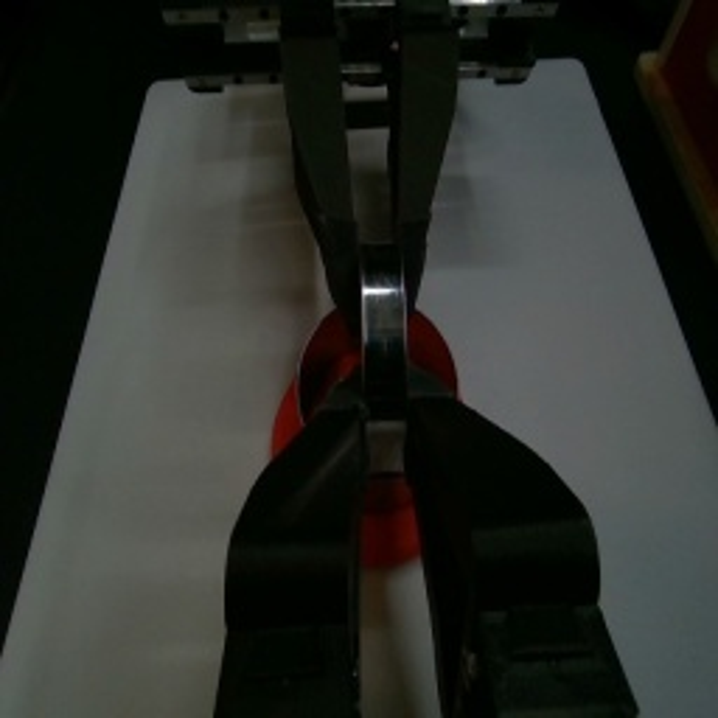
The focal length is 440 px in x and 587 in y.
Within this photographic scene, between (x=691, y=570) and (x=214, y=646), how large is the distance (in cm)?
16.5

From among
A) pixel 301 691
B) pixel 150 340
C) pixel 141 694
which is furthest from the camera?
pixel 150 340

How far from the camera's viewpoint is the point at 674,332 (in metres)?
0.184

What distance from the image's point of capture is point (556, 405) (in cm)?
17.3

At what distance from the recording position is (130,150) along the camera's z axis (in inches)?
8.70

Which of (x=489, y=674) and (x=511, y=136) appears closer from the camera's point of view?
(x=489, y=674)

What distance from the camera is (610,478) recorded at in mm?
163

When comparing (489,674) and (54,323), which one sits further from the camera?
(54,323)

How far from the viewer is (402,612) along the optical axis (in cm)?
14.8

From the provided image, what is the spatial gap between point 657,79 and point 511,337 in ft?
0.506

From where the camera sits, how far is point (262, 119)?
22.8cm

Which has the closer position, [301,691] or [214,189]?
[301,691]

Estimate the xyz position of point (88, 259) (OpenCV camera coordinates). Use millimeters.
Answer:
(-123, -34, 198)

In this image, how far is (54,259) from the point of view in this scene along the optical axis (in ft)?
0.650

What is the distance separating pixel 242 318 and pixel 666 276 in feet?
0.618

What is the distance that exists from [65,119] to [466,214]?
8.29 inches

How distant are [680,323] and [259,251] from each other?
185 millimetres

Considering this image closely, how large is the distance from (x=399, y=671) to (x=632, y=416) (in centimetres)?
11.5

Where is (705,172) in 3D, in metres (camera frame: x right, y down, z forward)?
(0.169, -0.068, 0.212)

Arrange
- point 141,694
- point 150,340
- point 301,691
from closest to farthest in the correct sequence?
point 301,691
point 141,694
point 150,340

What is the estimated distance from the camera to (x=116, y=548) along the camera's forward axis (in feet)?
0.509

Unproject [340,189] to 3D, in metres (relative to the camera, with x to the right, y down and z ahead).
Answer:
(-0.006, -0.041, 0.143)

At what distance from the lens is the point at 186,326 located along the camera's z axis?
0.186 m
